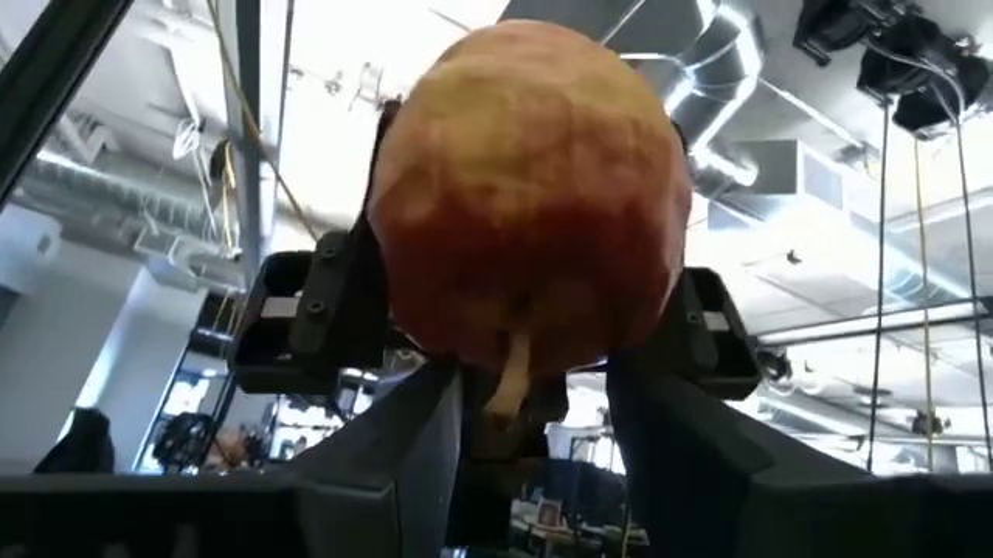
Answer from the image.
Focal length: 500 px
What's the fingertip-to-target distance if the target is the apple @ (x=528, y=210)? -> 3.8 cm
